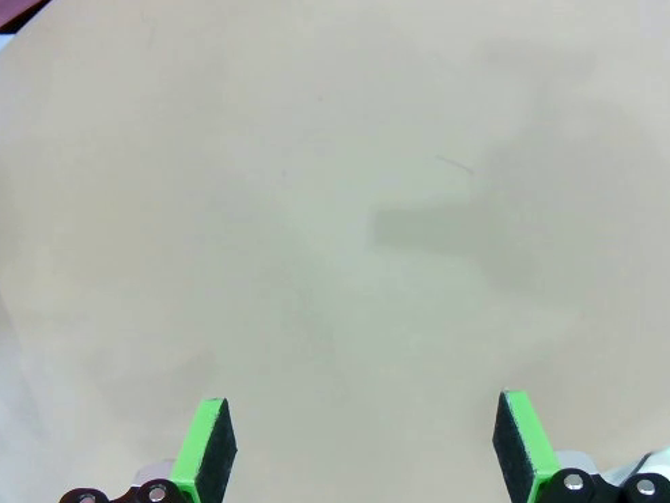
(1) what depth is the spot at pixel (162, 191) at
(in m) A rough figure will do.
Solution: 0.38
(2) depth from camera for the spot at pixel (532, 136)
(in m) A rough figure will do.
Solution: 0.32
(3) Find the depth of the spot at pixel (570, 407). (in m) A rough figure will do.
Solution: 0.35
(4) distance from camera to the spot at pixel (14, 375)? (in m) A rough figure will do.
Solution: 0.47
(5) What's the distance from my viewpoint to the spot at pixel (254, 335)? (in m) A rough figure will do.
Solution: 0.39
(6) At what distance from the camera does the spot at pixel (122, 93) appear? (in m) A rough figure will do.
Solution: 0.37
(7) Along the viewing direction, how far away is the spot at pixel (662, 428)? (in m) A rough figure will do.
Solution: 0.33
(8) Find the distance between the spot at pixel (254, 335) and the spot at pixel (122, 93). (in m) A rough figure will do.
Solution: 0.23
